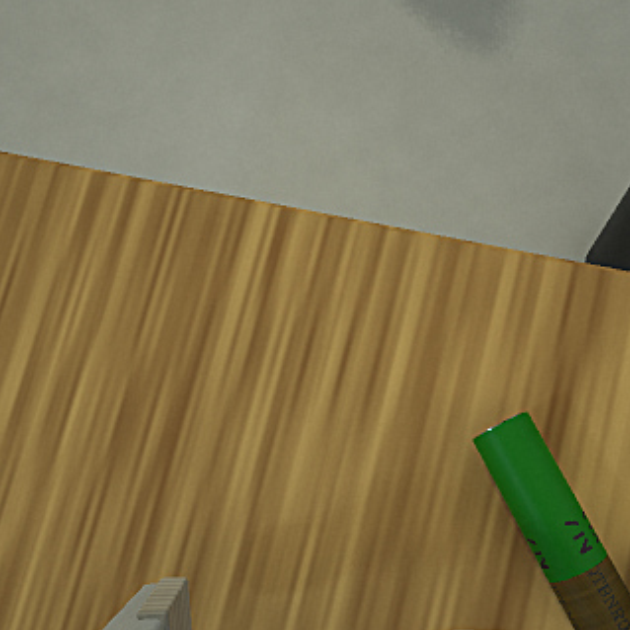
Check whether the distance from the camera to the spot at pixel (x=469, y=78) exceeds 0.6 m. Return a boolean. True
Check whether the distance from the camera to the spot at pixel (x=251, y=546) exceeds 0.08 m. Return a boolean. True
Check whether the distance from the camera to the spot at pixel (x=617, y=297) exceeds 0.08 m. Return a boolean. True
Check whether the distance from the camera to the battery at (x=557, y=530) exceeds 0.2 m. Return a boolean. False
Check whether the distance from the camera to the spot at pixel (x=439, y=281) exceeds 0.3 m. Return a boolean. False
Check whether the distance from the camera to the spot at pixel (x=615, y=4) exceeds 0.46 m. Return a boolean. True
